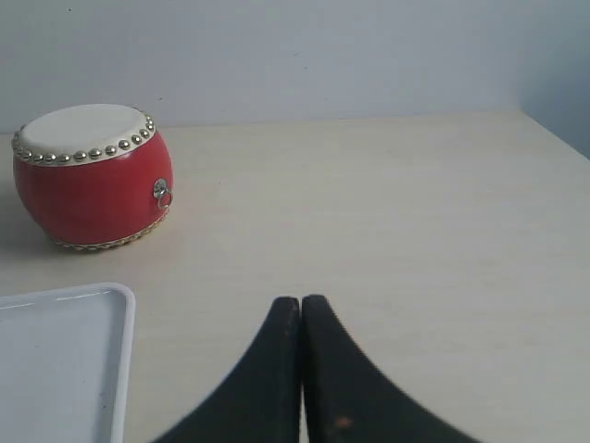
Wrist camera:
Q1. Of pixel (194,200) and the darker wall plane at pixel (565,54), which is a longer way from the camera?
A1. Of pixel (194,200) and the darker wall plane at pixel (565,54), the camera is farther from the darker wall plane at pixel (565,54).

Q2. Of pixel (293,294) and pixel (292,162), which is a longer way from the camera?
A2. Of pixel (293,294) and pixel (292,162), the camera is farther from pixel (292,162).

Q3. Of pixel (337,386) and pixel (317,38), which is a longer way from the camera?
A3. Of pixel (337,386) and pixel (317,38), the camera is farther from pixel (317,38).

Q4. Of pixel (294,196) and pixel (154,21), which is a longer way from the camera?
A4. Of pixel (294,196) and pixel (154,21), the camera is farther from pixel (154,21).

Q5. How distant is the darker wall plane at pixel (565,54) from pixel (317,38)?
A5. The Euclidean distance from pixel (317,38) to the darker wall plane at pixel (565,54) measures 14 inches.

